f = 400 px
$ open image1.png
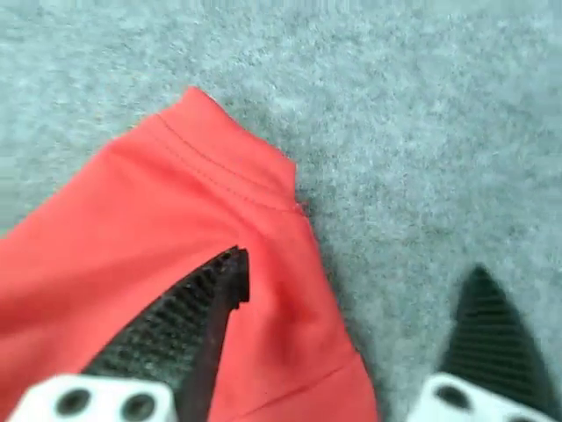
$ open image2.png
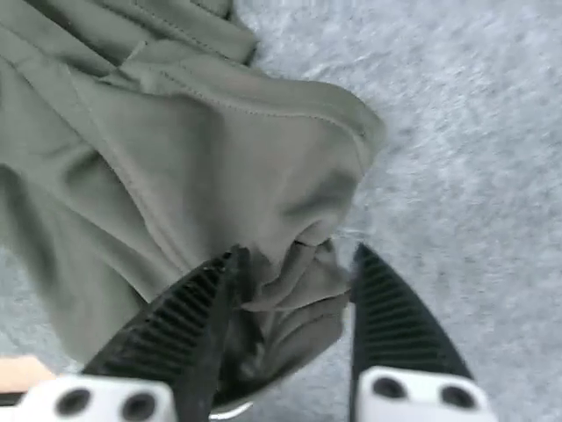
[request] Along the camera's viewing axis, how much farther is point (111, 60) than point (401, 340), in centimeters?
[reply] Roughly 8.8 cm.
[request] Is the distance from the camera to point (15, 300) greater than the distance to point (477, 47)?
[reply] Yes.
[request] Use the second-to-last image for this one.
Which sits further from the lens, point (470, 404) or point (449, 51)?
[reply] Point (449, 51).
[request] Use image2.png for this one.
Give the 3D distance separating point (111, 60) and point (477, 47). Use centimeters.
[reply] Roughly 16.7 cm.
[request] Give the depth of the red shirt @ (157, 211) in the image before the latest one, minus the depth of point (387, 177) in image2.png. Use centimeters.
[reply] -4.5 cm.
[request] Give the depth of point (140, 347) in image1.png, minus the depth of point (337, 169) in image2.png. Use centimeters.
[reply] -9.0 cm.
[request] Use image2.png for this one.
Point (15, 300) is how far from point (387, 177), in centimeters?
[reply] Roughly 21.6 cm.
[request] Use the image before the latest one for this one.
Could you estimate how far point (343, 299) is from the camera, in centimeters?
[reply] Roughly 16.5 cm.
